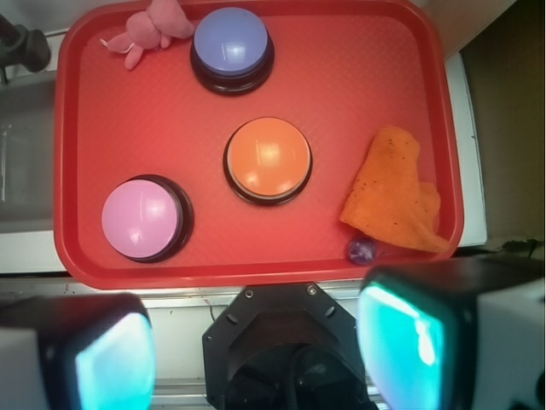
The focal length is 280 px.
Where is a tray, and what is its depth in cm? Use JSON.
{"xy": [268, 237], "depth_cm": 28.1}
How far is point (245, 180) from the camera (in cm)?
25.1
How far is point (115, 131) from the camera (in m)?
0.283
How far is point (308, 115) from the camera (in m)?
0.289
